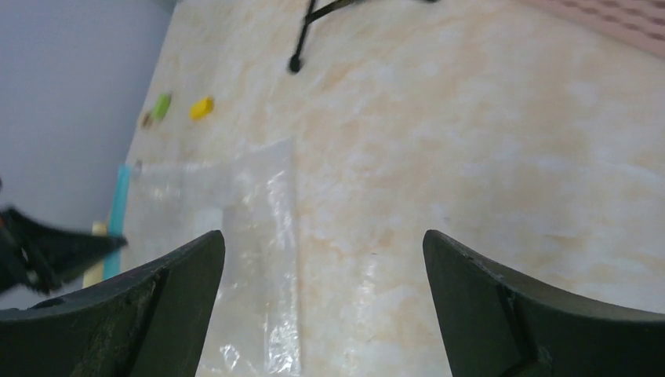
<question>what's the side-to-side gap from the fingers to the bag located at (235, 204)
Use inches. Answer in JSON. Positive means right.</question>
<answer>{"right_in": -5}</answer>
